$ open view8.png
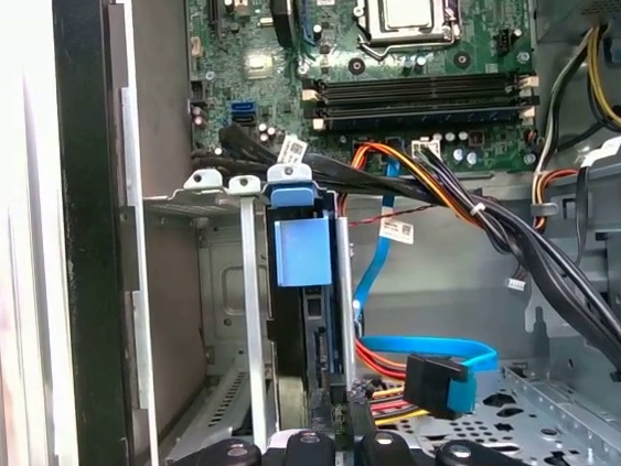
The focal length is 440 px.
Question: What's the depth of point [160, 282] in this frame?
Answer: 0.239 m

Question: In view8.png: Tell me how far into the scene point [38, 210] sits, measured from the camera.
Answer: 0.336 m

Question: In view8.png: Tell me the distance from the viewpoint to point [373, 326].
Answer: 0.328 m

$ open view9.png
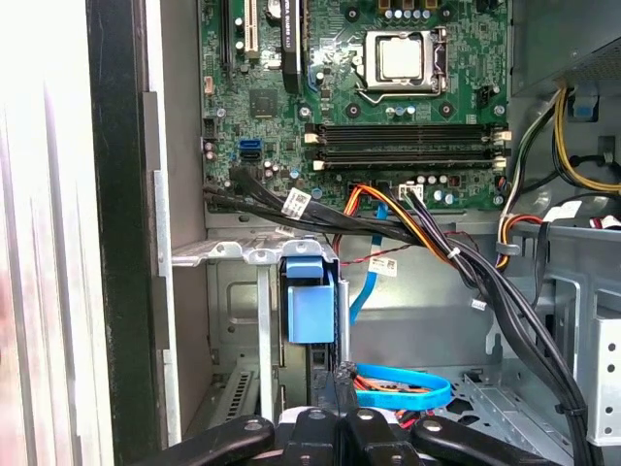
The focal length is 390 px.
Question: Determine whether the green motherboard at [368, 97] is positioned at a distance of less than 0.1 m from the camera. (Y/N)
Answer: N

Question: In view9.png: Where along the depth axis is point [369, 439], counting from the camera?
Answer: 0.094 m

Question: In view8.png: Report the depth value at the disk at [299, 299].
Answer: 0.176 m

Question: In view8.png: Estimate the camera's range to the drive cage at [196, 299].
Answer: 0.309 m

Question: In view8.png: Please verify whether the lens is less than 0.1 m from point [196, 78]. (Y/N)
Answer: N

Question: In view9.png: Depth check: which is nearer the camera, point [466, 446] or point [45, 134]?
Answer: point [466, 446]

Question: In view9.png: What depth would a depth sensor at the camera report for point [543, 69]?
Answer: 0.275 m

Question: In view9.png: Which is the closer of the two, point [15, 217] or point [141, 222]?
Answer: point [141, 222]

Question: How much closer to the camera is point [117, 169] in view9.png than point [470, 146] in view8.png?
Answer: 0.156 m

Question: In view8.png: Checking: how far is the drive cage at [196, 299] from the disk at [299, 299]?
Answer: 0.155 m

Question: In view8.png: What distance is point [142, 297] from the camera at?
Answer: 0.163 m

